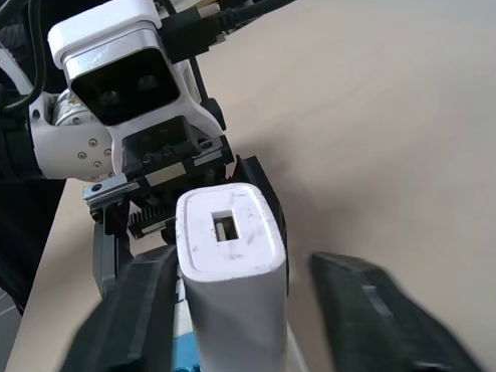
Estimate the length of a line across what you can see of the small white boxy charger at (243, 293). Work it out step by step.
True size ≈ 2.3 cm
Endpoints: (188, 303), (286, 287)
Apparent size = sqrt((286 - 188)^2 + (303 - 287)^2) = 99 px
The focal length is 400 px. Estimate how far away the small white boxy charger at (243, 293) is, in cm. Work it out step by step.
Depth = focal length * true size / apparent size = 400 * 2.3 / 99 = 9.3 cm
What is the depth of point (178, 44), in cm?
17.6
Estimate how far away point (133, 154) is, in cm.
19.3
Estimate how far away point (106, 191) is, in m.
0.196
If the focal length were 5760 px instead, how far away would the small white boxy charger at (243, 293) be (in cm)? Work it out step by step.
Depth = focal length * true size / apparent size = 5760 * 2.3 / 99 = 133.8 cm
